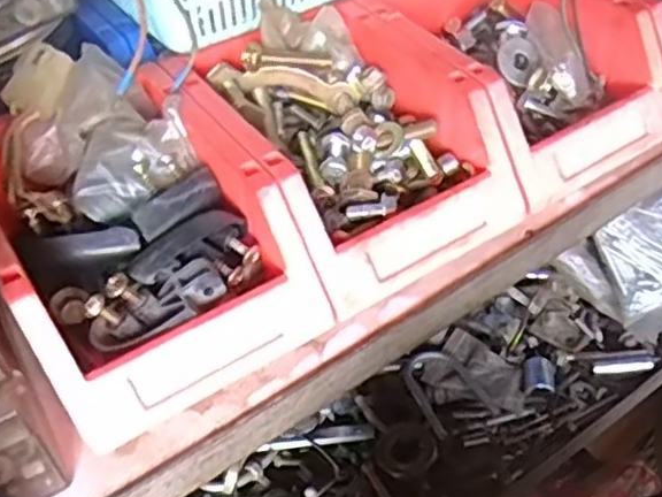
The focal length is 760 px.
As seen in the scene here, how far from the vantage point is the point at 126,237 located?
31.0cm

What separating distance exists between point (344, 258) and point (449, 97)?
3.75 inches

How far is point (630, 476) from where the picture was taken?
0.787 metres

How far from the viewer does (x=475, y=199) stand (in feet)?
1.104

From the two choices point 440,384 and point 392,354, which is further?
point 440,384

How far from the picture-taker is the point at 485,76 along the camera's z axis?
13.43 inches

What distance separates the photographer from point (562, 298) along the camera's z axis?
2.196 feet

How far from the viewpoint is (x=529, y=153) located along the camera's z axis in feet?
1.136

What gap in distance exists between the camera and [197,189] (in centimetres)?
32.4

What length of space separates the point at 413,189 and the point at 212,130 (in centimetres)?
9.5

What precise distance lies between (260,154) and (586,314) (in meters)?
0.448

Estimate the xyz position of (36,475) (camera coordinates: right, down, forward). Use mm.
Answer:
(-107, 83, 279)

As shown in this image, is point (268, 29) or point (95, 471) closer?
point (95, 471)

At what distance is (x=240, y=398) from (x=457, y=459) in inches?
11.92

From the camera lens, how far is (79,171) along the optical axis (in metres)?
0.333

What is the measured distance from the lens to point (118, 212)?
332 millimetres

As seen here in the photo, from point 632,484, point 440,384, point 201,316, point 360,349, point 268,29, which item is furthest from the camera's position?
point 632,484

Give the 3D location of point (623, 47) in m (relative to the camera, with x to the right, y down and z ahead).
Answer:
(0.151, -0.104, 0.387)

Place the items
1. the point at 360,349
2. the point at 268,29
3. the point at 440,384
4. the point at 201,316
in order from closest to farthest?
the point at 201,316 → the point at 360,349 → the point at 268,29 → the point at 440,384

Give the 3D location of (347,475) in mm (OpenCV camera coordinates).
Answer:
(13, 174, 572)

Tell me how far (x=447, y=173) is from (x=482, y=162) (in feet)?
0.061

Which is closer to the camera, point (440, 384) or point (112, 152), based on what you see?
point (112, 152)

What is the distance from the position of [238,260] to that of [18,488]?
11.8 centimetres
